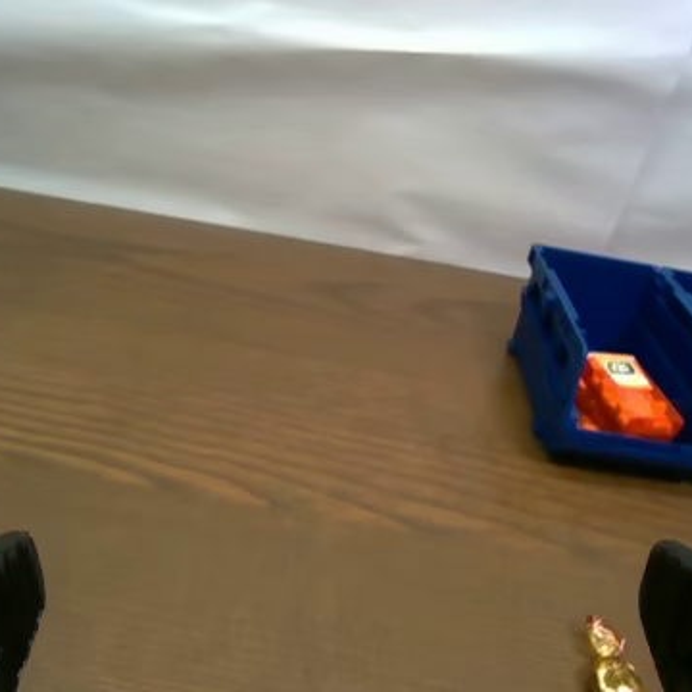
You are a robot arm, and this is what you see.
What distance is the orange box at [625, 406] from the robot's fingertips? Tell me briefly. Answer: 12.8 in away.
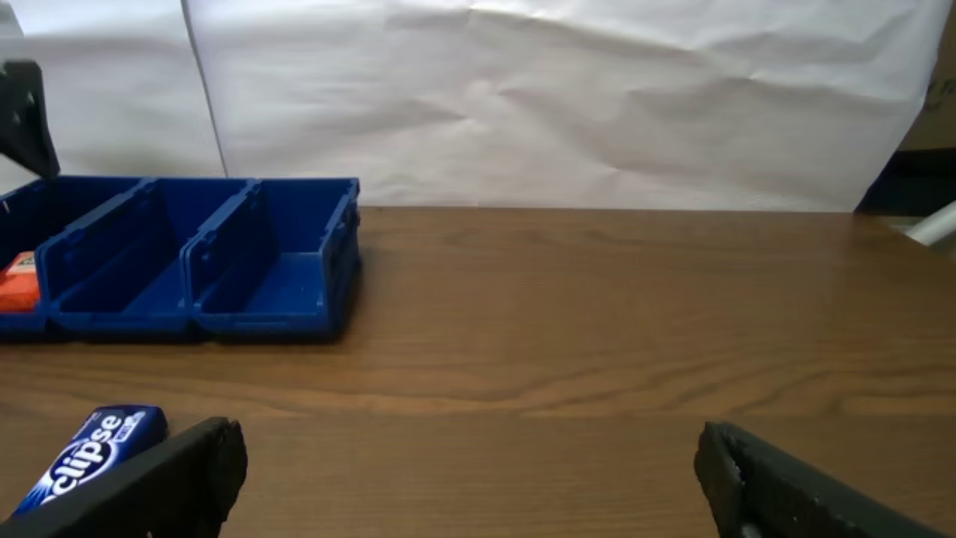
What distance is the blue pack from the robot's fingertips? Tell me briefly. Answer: 10.7 in away.
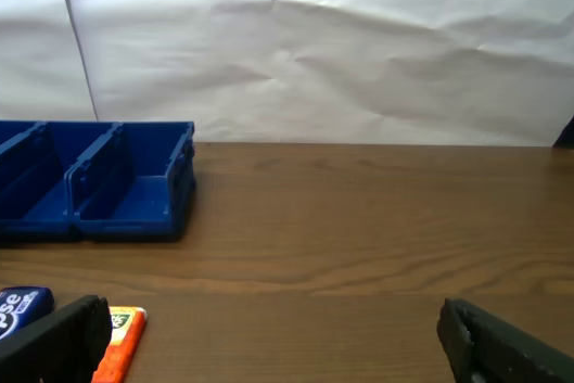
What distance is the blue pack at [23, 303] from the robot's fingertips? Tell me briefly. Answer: 10.7 in away.
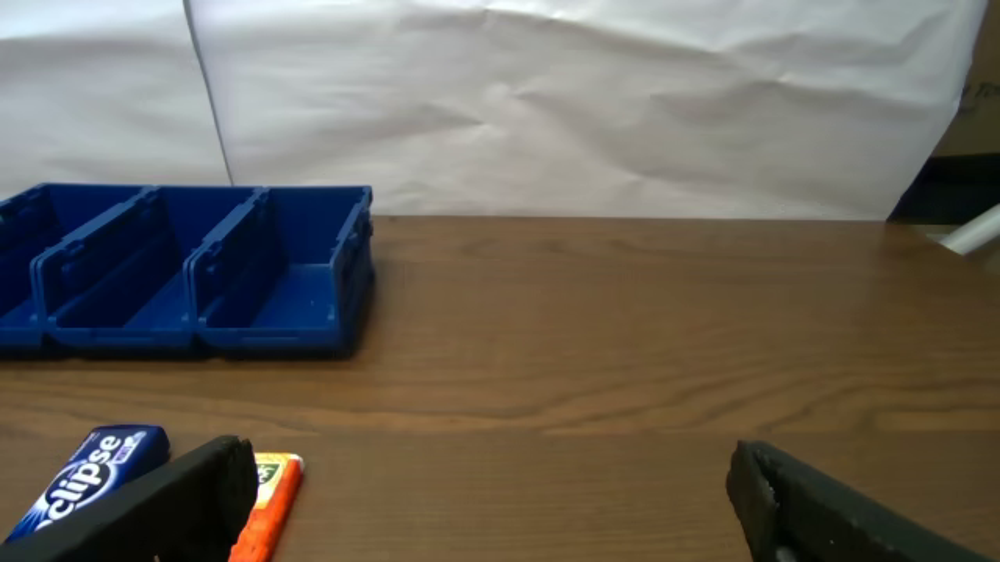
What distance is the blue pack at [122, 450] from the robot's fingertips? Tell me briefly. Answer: 10.7 in away.
